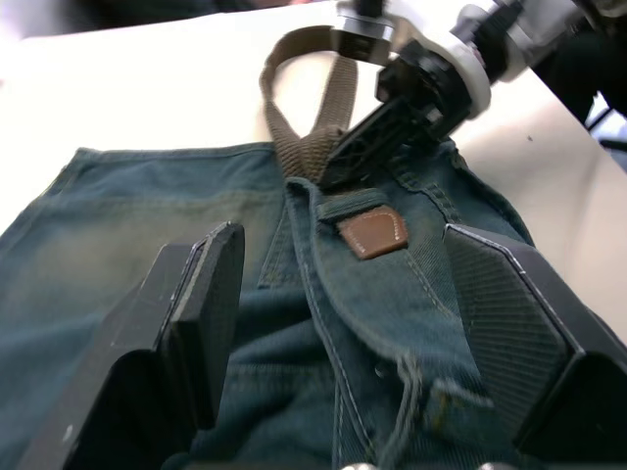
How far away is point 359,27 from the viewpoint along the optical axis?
0.247 meters

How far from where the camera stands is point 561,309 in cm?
6.1

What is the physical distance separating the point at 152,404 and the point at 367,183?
0.731ft

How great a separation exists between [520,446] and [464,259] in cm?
3.8

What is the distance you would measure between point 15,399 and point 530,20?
364 mm

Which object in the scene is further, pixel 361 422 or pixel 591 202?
pixel 591 202

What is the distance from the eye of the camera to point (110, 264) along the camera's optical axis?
268mm

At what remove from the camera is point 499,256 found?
2.90 inches

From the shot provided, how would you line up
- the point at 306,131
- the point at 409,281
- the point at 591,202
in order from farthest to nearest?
1. the point at 306,131
2. the point at 591,202
3. the point at 409,281

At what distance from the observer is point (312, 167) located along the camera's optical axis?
273 mm

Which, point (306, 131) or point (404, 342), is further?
point (306, 131)

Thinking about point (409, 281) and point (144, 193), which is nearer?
point (409, 281)

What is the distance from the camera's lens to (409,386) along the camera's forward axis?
0.120 metres

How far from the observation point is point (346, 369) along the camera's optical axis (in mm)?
148

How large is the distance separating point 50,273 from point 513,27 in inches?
13.64

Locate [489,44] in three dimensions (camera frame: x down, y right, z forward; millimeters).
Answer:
(-114, 108, 230)

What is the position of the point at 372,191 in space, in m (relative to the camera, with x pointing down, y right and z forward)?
(-0.027, 0.039, 0.249)

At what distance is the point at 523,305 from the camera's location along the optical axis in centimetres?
6.6

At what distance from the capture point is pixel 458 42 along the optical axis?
217 mm

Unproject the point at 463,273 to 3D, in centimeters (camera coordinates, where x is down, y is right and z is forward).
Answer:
(1.0, 3.5, 8.9)

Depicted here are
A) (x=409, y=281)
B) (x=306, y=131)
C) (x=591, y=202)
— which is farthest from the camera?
(x=306, y=131)

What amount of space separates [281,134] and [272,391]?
0.679 ft

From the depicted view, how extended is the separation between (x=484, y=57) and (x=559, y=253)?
0.128 m
